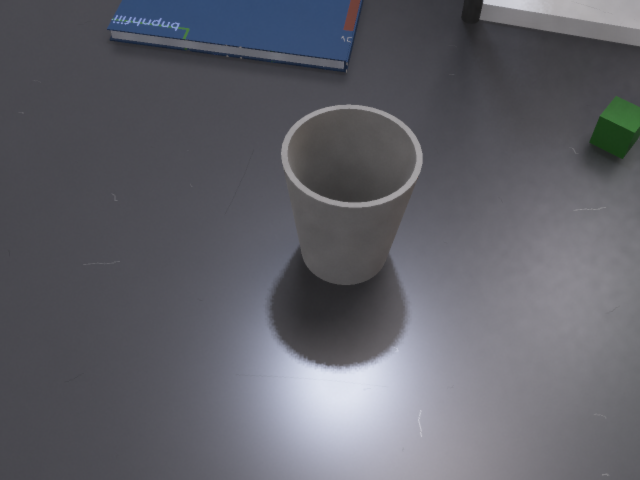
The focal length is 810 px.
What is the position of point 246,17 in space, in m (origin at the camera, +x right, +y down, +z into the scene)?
(-0.051, -0.154, 0.562)

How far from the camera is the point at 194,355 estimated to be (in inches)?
16.16

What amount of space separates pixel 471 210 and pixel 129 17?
10.70 inches

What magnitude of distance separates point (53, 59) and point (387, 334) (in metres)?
0.300

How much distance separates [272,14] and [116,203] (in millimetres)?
186

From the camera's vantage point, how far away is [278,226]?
1.518ft

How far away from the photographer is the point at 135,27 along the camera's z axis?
553 millimetres

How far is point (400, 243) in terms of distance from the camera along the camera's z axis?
0.457m

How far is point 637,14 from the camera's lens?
22.40 inches

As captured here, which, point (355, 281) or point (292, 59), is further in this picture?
point (292, 59)

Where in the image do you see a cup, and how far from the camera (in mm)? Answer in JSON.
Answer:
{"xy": [354, 173], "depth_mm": 441}

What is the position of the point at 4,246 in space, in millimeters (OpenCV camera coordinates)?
(-174, 4, 449)

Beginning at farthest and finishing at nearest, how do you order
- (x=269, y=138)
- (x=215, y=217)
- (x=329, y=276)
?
(x=269, y=138), (x=215, y=217), (x=329, y=276)

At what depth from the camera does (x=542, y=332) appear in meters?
0.424

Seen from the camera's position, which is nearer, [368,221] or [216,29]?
[368,221]

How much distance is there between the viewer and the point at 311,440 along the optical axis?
1.260 feet

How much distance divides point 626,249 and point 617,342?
0.208 feet

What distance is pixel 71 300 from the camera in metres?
0.429
